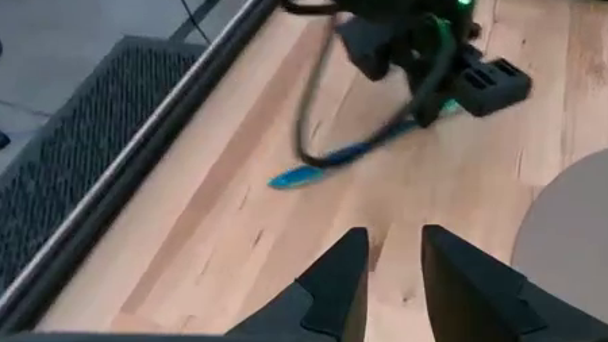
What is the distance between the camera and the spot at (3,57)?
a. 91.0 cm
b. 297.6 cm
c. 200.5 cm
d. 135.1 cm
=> c. 200.5 cm
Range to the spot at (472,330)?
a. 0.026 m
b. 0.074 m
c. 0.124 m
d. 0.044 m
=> b. 0.074 m
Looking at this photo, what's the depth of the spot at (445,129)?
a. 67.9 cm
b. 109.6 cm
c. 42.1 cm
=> c. 42.1 cm
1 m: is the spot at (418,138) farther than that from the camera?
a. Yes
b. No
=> b. No
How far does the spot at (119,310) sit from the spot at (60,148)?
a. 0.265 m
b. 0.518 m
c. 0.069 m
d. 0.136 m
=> b. 0.518 m
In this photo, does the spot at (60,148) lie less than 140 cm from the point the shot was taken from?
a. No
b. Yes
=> b. Yes
